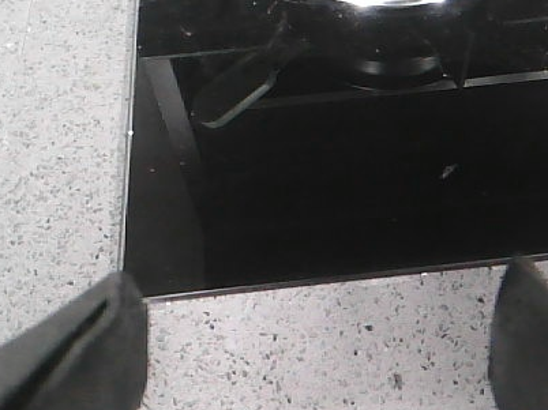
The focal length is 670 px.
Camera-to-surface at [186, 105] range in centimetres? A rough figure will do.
Its depth is about 34 centimeters.

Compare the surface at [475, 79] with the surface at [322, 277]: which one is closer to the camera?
Going with the surface at [322, 277].

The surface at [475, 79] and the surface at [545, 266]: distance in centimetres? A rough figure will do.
Close to 10 centimeters.

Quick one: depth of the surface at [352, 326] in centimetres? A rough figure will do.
Roughly 27 centimeters from the viewpoint.

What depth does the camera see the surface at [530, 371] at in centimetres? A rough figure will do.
Looks like 10 centimeters.

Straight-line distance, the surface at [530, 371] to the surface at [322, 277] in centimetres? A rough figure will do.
The distance is about 18 centimeters.

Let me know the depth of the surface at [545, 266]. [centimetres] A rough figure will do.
Estimated at 28 centimeters.

